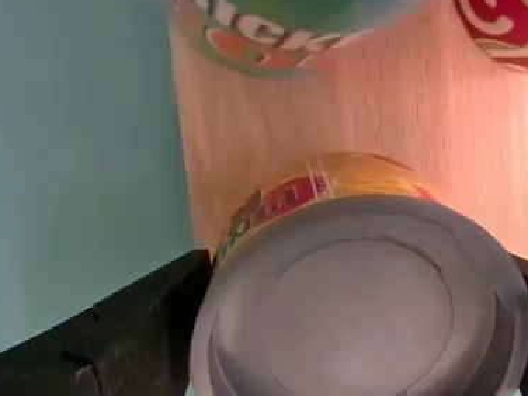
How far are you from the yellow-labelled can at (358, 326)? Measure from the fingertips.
Something like 1.6 cm.
